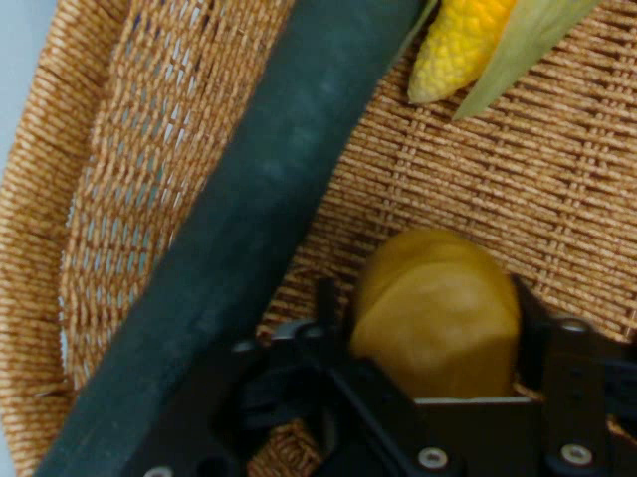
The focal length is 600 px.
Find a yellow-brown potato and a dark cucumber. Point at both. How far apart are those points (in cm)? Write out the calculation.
Yellow-brown potato: at (436, 313), depth ≈ 15.3 cm
Dark cucumber: at (213, 285), depth ≈ 16.5 cm
Offset across the image ≈ 5.9 cm
Depth offset = 16.5 − 15.3 = 1.2 cm
Total distance = √(offset across the image² + depth offset²) = √(5.9² + 1.2²) = 6.0 cm
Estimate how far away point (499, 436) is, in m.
0.11
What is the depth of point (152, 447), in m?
0.10
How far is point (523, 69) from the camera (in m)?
0.20
